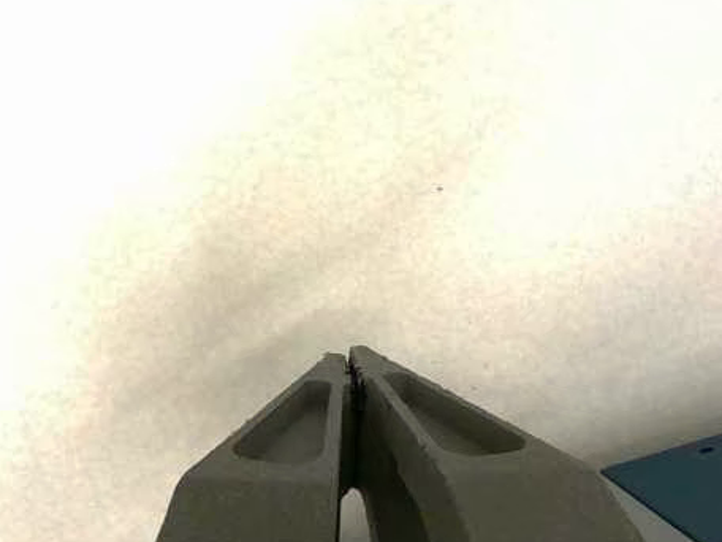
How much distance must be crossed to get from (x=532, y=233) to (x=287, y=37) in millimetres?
93

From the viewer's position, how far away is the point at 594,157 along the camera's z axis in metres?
0.205

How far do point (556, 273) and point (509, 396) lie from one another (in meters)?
0.038

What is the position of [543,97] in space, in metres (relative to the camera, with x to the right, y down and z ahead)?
(0.053, -0.051, 0.205)

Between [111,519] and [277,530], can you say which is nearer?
[277,530]

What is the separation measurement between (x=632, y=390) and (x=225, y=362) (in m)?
0.117

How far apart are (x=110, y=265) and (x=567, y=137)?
0.460 feet

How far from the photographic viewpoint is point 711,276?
0.674 ft

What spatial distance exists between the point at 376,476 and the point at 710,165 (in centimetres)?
14.7

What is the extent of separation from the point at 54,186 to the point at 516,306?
0.466ft

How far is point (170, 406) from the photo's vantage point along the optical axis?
0.199 metres

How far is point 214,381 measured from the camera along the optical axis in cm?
20.0

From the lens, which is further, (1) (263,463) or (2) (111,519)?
(2) (111,519)

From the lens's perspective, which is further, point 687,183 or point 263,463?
point 687,183

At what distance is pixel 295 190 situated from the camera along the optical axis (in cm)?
20.2

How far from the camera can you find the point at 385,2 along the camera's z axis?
205mm

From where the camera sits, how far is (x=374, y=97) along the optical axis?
0.669ft

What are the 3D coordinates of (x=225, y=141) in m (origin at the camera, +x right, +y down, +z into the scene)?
(-0.041, -0.039, 0.202)

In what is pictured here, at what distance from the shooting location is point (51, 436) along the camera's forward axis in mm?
197

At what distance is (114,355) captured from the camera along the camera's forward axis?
0.652 feet

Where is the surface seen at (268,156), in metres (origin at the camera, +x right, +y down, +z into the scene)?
(-0.028, -0.034, 0.202)
